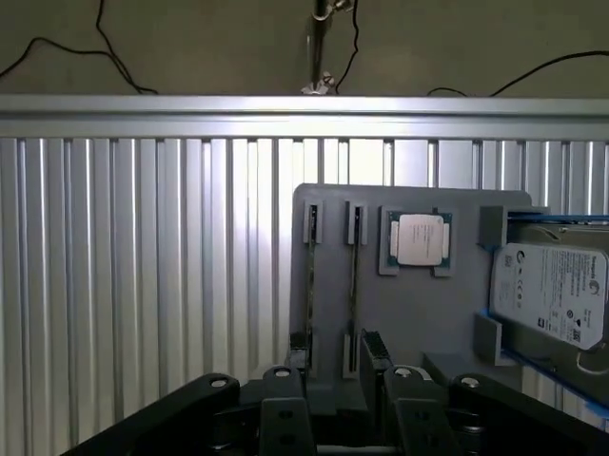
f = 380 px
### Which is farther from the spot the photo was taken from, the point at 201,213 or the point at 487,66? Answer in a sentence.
The point at 487,66 is farther.

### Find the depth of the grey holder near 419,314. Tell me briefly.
325 mm or so.

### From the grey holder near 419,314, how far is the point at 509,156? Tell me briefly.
Close to 163 mm.

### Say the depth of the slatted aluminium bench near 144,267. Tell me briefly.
Close to 327 mm.

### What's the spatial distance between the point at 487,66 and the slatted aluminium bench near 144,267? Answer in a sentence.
It's about 1240 mm.

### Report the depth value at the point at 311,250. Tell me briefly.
Looks like 312 mm.

